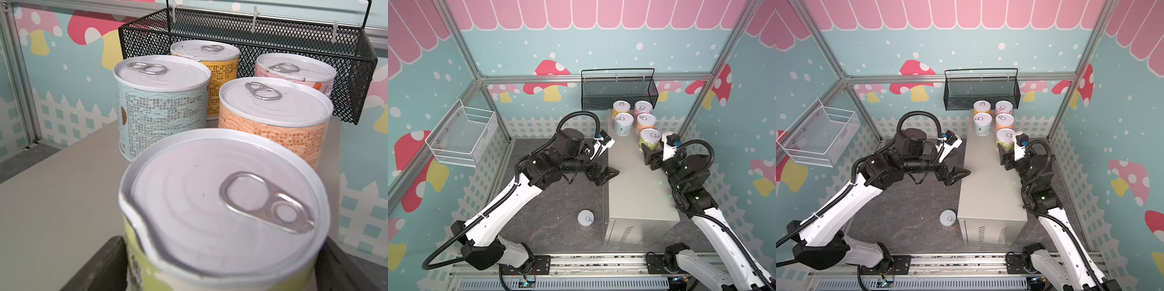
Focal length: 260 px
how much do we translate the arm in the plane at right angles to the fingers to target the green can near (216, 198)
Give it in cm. 0.0 cm to the left; 2.1 cm up
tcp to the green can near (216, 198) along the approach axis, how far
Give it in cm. ~0.5 cm
